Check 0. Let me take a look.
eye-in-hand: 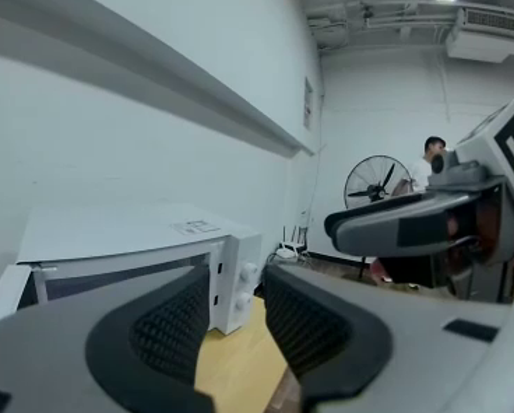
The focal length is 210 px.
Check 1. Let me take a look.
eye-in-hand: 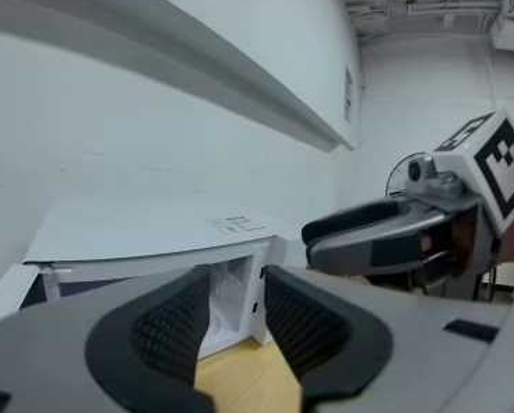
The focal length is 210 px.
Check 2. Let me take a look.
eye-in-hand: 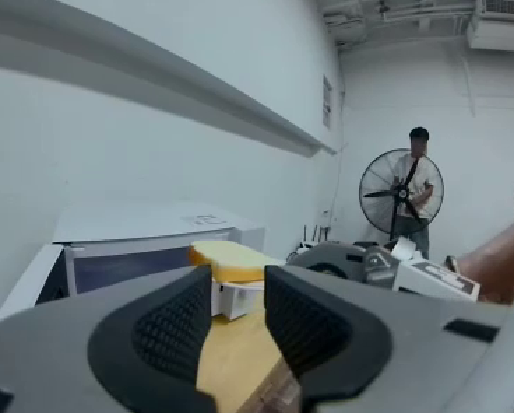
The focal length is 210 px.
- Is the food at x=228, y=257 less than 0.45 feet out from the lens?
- no
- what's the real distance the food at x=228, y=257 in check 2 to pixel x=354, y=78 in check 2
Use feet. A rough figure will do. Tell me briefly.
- Looks like 11 feet.
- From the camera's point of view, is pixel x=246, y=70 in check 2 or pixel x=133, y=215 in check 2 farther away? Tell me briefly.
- Pixel x=246, y=70 in check 2 is further.
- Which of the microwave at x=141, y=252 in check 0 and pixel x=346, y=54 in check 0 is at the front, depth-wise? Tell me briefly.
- The microwave at x=141, y=252 in check 0 is closer.
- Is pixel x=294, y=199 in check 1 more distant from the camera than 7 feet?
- no
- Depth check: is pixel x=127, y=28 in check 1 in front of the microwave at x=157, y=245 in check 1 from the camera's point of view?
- no
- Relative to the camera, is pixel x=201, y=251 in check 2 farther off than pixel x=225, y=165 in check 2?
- no
